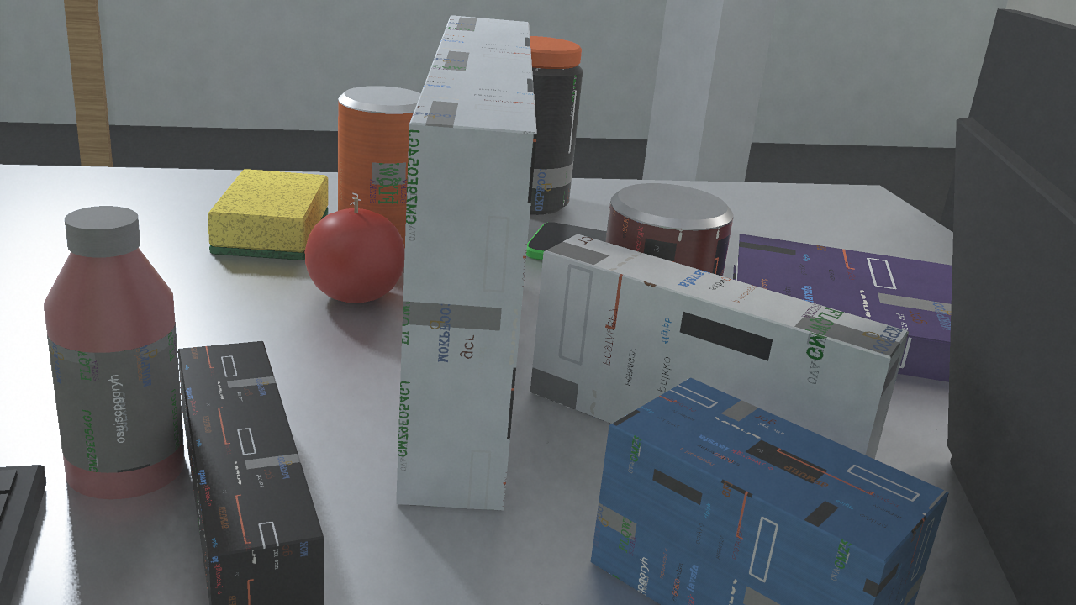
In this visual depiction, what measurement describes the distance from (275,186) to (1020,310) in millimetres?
562

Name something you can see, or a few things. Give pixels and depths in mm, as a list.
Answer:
- bottle (113,360): 442 mm

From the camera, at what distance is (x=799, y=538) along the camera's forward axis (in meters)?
0.379

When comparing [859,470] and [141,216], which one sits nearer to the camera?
[859,470]

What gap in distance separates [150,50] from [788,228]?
136.69 inches

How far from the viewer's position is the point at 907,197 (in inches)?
155.08

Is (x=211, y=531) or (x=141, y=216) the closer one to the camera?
(x=211, y=531)

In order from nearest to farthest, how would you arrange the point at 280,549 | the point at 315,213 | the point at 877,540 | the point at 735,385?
the point at 877,540
the point at 280,549
the point at 735,385
the point at 315,213

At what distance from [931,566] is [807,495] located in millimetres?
130

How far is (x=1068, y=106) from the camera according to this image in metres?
0.923

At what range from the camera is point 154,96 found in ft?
12.718

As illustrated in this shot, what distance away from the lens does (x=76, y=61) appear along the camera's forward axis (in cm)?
309.3

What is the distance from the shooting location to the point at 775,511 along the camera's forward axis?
15.08 inches

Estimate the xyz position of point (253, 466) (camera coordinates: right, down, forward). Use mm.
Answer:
(-126, 72, 442)

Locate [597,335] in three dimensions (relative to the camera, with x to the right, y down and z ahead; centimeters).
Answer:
(3.3, 1.8, 55.8)

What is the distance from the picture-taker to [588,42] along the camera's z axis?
4.152 m

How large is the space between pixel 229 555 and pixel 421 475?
0.111 metres

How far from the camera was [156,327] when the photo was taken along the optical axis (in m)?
0.451
